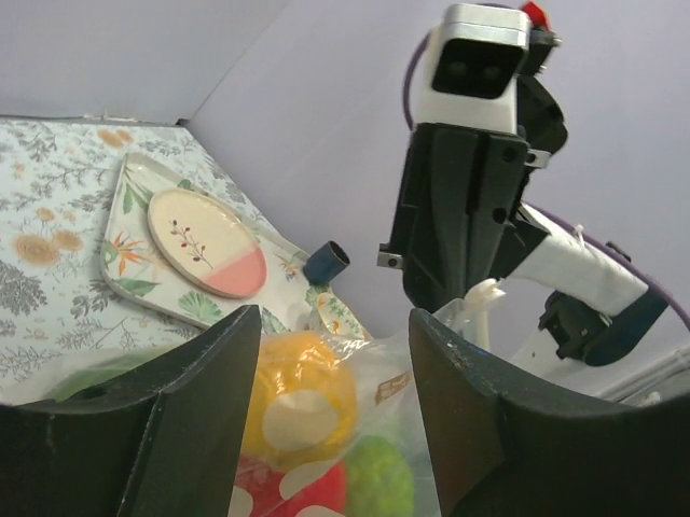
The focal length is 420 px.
Query: Please report the distance between the lens and the spot at 232,320. In inches, please.
Result: 4.8 in
Query: Is the spot at 546,243 nearer than 29 in to the camera or not?
Result: yes
Query: How far from the spot at 425,331 is the spot at 169,275? In inches, please.
Result: 19.3 in
Query: I'd like to know the distance between the spot at 281,44 and the spot at 317,141. In inches, please.
Result: 8.0 in
Query: Need depth of the spot at 316,18 from the camera. In inches, please.
Result: 32.4 in
Query: Say the depth of the spot at 281,44. In inches, please.
Result: 33.4 in
